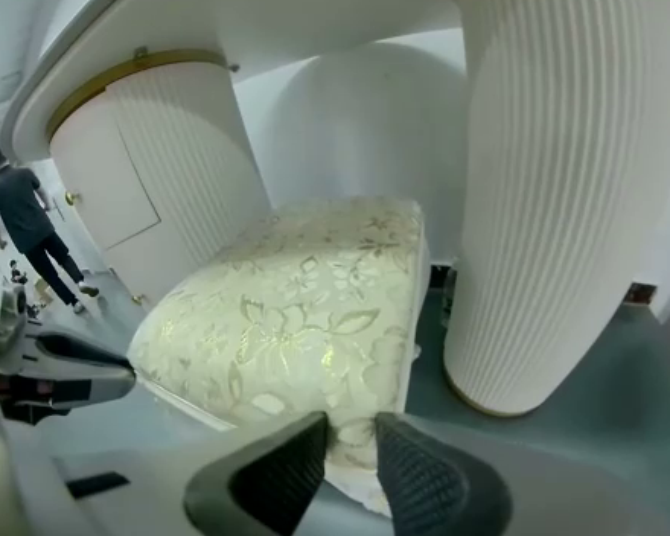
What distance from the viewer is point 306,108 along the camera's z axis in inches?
22.35

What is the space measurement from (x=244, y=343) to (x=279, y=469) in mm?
89

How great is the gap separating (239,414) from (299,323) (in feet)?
0.222

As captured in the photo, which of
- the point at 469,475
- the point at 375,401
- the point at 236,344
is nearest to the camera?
the point at 469,475

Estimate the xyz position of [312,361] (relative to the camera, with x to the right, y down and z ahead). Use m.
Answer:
(-0.013, 0.052, 0.122)

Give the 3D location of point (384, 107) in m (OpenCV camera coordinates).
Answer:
(0.113, -0.393, 0.500)

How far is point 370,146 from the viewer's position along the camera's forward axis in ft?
1.859

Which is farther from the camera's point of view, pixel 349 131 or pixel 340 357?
pixel 349 131

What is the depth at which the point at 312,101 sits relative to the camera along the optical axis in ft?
1.806

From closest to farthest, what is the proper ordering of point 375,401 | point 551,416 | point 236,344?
point 375,401 → point 236,344 → point 551,416

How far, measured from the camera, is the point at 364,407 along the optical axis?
0.336ft

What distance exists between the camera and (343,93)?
1.691 ft

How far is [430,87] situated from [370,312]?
55.6 centimetres

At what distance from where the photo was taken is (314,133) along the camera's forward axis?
1.974 feet

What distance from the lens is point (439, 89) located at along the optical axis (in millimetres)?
420

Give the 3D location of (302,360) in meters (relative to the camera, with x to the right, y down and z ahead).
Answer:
(-0.019, 0.052, 0.124)

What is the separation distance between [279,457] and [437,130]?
2.018ft

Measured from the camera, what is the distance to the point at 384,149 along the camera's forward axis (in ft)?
1.828

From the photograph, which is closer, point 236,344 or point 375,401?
point 375,401

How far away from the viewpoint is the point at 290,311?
14.8cm

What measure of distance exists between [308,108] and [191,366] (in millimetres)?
655

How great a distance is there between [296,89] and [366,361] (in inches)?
27.30

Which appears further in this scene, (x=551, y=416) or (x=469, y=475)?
(x=551, y=416)
